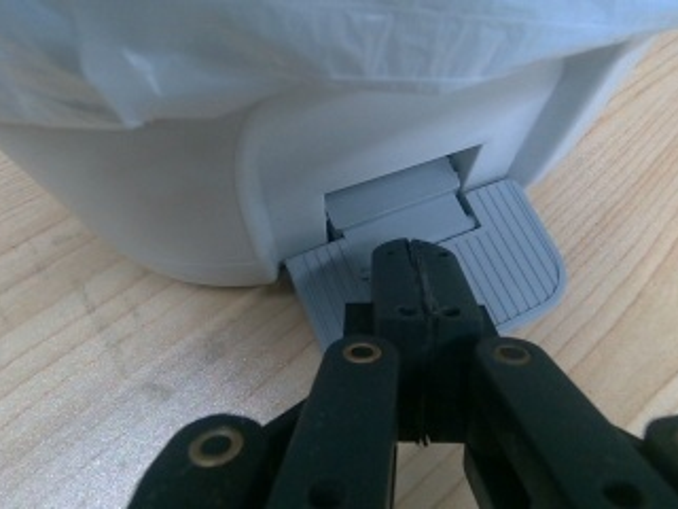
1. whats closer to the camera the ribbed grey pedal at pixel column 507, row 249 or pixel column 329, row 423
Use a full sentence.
The ribbed grey pedal at pixel column 507, row 249 and pixel column 329, row 423 differ in depth, and the closer of them is pixel column 329, row 423.
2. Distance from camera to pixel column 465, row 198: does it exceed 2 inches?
Yes.
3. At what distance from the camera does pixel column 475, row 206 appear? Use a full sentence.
The picture puts pixel column 475, row 206 at a depth of 4.3 inches.
